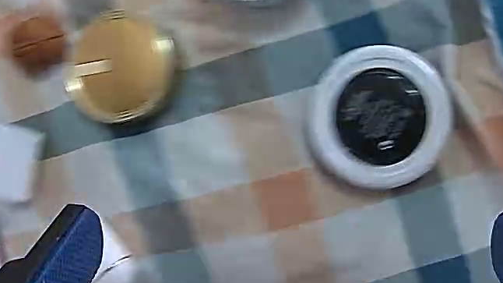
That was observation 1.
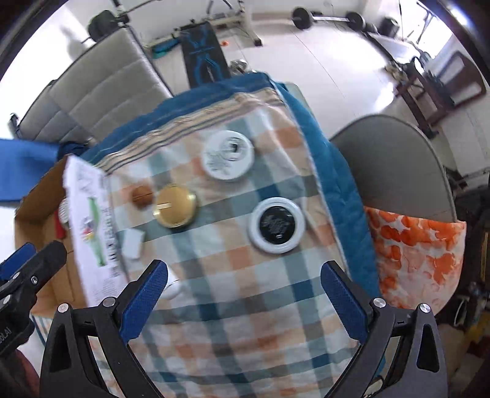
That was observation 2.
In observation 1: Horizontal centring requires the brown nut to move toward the right.
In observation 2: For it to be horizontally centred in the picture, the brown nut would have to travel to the right.
